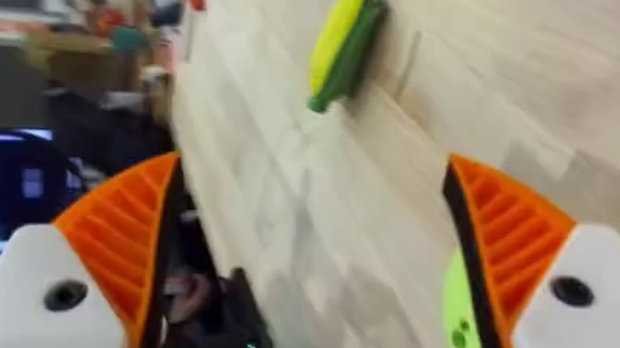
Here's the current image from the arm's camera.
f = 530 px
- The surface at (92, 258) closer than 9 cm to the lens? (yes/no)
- No.
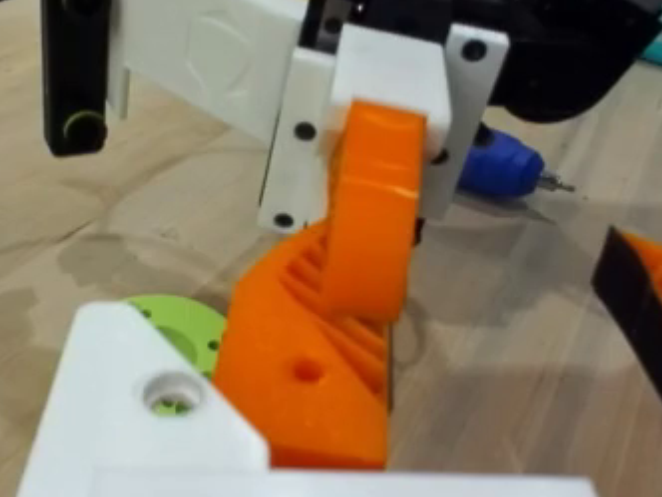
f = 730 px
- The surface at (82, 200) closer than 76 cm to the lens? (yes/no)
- Yes.
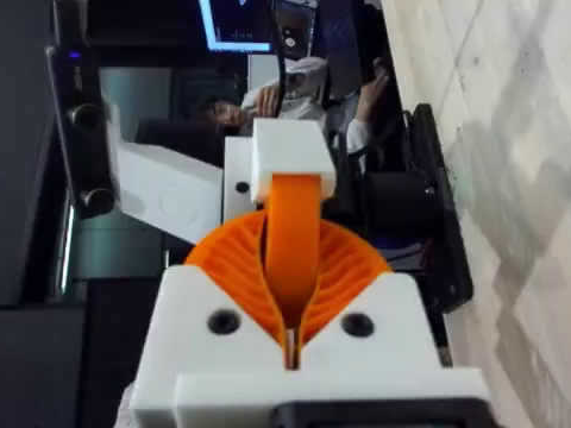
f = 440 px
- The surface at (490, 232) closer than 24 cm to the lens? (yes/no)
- No.
